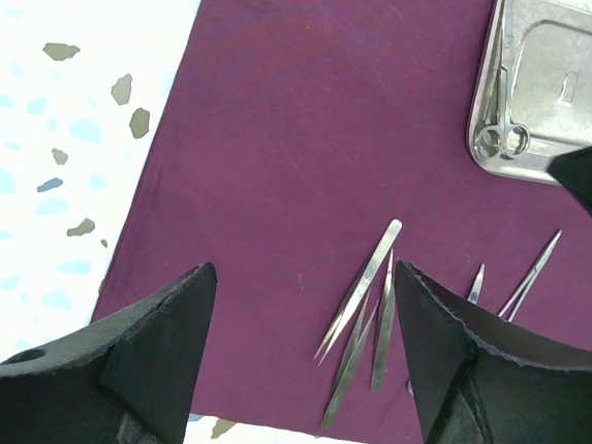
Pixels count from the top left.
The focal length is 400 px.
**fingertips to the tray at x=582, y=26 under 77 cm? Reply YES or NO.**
YES

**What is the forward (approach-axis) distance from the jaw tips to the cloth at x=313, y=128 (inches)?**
Close to 5.9 in.

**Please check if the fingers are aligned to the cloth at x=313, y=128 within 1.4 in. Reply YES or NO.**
NO

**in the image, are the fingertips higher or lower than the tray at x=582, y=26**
The fingertips are lower in the image.

